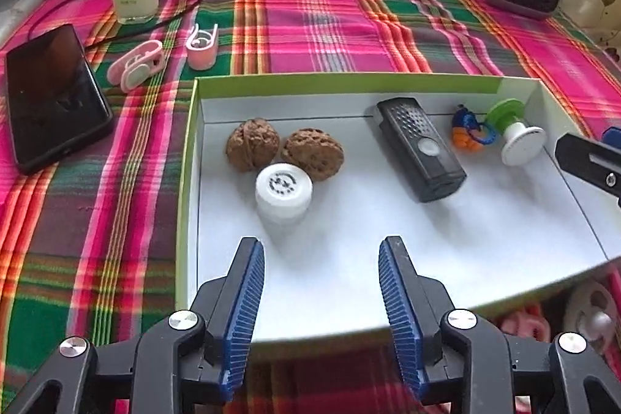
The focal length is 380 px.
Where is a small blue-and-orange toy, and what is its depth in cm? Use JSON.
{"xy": [467, 127], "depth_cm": 22.3}
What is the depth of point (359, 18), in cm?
34.4
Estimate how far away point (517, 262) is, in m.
0.178
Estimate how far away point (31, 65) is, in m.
0.236
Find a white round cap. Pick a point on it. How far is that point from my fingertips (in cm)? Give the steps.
Where the fingertips would meet: at (319, 249), depth ≈ 13.1 cm
White round cap: at (283, 192), depth ≈ 17.4 cm
Ahead = object depth - fingertip depth = 17.4 - 13.1 = 4.3 cm
Right of the fingertips ≈ -1.7 cm
Down from the fingertips ≈ -1.6 cm
Total distance = √(ahead² + right² + down²) = √(4.3² + (-1.7)² + (-1.6)²) = 4.9 cm
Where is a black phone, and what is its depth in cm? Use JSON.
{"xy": [54, 97], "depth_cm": 21.6}
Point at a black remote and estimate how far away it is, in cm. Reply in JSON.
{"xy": [419, 157], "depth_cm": 19.3}
